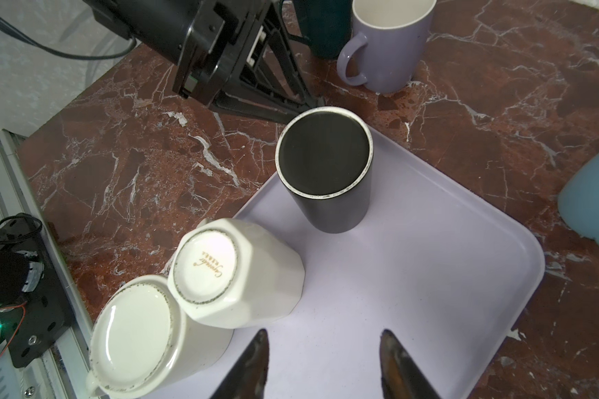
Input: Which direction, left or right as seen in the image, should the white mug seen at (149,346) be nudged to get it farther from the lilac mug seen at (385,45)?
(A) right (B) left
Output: B
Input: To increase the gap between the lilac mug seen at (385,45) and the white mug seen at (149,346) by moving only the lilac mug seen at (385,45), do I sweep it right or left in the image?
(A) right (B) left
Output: A
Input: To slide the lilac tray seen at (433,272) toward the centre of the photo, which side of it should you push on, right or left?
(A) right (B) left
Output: A
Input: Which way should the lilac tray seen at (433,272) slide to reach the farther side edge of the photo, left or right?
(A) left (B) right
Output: A
